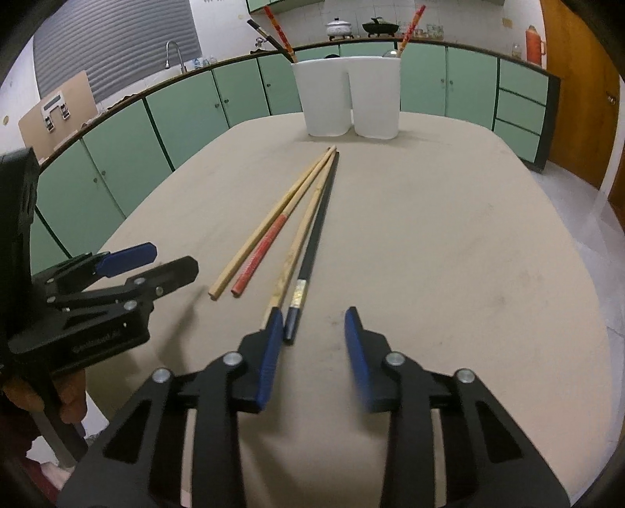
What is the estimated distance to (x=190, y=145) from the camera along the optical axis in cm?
130.0

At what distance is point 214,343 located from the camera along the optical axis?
0.439 feet

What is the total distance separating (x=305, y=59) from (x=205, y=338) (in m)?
2.287

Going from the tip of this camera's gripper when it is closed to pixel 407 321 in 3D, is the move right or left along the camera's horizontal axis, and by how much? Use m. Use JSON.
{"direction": "right", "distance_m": 0.052}

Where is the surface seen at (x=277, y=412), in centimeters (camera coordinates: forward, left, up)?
(10.2, 1.9, -7.9)

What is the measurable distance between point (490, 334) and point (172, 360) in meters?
0.201

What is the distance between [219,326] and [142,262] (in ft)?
0.323

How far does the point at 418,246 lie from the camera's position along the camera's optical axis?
6.44 inches

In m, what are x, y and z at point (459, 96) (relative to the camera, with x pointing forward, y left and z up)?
(1.150, -1.008, 1.108)

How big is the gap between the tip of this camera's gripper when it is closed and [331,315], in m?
0.013

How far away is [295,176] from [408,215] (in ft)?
0.441

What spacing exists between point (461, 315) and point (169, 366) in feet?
0.613

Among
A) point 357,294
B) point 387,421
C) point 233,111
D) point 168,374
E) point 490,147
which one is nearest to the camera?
point 168,374

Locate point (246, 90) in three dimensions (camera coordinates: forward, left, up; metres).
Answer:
(1.427, 0.505, 1.236)

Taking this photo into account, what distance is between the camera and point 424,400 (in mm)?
56

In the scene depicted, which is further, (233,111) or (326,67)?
(233,111)

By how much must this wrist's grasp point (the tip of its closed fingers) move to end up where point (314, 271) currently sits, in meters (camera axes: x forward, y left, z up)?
(0.033, 0.001, 0.026)

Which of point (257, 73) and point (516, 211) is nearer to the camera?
point (516, 211)

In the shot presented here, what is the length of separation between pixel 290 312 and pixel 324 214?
0.094m

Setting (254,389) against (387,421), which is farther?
(387,421)

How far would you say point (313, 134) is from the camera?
343mm

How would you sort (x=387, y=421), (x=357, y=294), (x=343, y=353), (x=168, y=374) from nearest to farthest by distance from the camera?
1. (x=168, y=374)
2. (x=387, y=421)
3. (x=343, y=353)
4. (x=357, y=294)

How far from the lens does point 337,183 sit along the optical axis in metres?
0.235

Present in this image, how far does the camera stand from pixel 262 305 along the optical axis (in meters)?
0.149

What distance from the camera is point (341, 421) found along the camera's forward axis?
9.6 centimetres

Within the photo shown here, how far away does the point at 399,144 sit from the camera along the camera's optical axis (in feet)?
0.950

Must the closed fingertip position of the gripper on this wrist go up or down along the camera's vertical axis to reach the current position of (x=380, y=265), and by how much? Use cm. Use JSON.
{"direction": "up", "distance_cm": 3.1}
